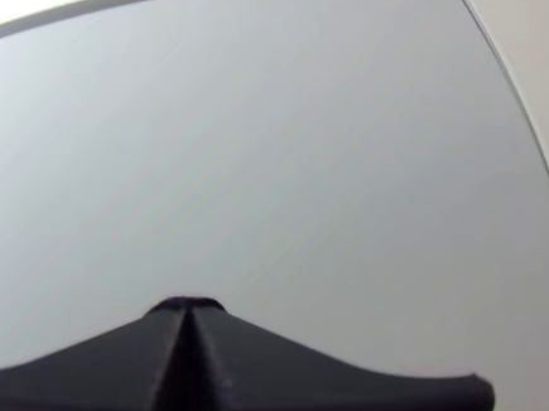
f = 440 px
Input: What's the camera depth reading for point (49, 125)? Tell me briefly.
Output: The camera sees point (49, 125) at a depth of 0.596m.
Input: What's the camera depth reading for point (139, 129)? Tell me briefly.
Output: The camera sees point (139, 129) at a depth of 0.610m.
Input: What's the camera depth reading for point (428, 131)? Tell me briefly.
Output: The camera sees point (428, 131) at a depth of 0.666m.
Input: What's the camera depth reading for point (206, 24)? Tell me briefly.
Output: The camera sees point (206, 24) at a depth of 0.681m.
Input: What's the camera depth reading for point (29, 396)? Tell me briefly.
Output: The camera sees point (29, 396) at a depth of 0.037m.
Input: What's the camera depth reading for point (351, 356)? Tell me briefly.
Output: The camera sees point (351, 356) at a depth of 0.553m.
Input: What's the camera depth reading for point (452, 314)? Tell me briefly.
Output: The camera sees point (452, 314) at a depth of 0.584m.
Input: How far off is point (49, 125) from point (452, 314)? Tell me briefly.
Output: The distance separating point (452, 314) and point (49, 125) is roughly 0.669m.
